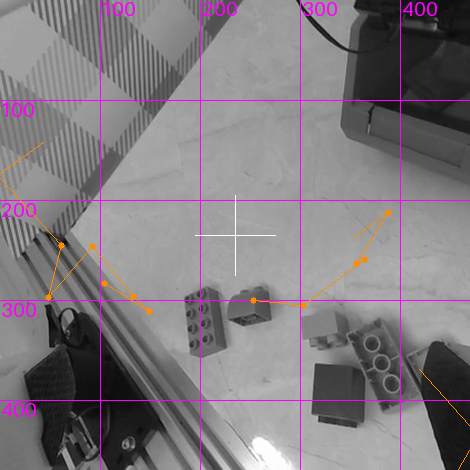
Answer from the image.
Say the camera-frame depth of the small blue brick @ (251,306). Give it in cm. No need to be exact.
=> 41
